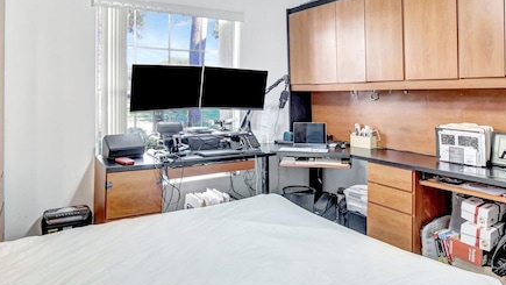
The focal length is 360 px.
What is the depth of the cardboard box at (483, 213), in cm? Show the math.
Endpoints: (460, 206), (500, 217)
Actual span: about 26.6 cm
Apparent span = sqrt((500 - 460)^2 + (217 - 206)^2) = 41 px
Depth = focal length * actual span / apparent span = 360 * 26.6 / 41 = 233.6 cm
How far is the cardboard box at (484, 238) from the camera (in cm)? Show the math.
Endpoints: (459, 232), (502, 232)
Actual span: about 27.4 cm
Apparent span = 502 - 459 = 43 px
Depth = focal length * actual span / apparent span = 360 * 27.4 / 43 = 229.4 cm
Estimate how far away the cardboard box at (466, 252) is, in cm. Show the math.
Endpoints: (451, 247), (485, 258)
Actual span: about 23.5 cm
Apparent span = sqrt((485 - 451)^2 + (258 - 247)^2) = 36 px
Depth = focal length * actual span / apparent span = 360 * 23.5 / 36 = 235.0 cm
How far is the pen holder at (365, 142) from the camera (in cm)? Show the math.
Endpoints: (349, 140), (378, 143)
Actual span: about 26.7 cm
Apparent span = sqrt((378 - 349)^2 + (143 - 140)^2) = 29 px
Depth = focal length * actual span / apparent span = 360 * 26.7 / 29 = 331.4 cm
